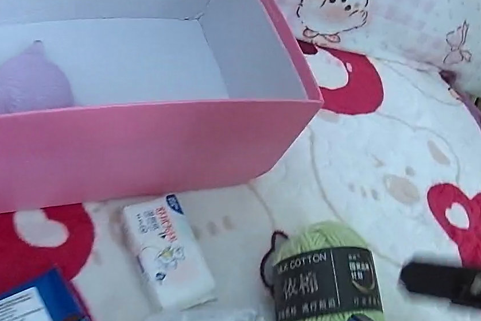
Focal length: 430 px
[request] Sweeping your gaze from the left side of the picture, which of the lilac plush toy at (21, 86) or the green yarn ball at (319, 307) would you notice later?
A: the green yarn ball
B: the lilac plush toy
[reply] A
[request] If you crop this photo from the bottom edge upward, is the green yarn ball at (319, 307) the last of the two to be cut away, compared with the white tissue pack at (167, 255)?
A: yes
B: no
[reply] B
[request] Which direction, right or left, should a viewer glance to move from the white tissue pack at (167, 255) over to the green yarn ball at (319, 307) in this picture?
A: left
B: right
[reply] B
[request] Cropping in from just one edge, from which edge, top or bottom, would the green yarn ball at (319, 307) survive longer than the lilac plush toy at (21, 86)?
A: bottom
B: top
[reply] B
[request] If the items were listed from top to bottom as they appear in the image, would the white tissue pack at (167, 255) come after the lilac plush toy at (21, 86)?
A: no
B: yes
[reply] B
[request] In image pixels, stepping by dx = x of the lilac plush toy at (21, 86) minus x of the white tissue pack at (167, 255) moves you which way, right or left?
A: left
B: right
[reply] A
